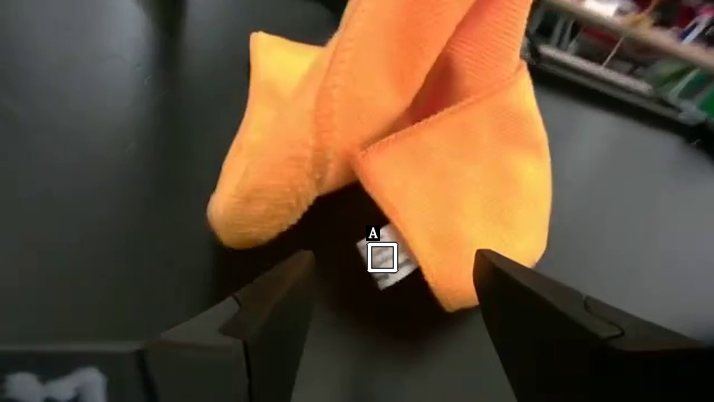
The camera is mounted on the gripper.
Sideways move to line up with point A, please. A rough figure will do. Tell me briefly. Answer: Approximately 2 mm to the left.
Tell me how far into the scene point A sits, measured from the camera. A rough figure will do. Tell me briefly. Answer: 132 mm, roughly.
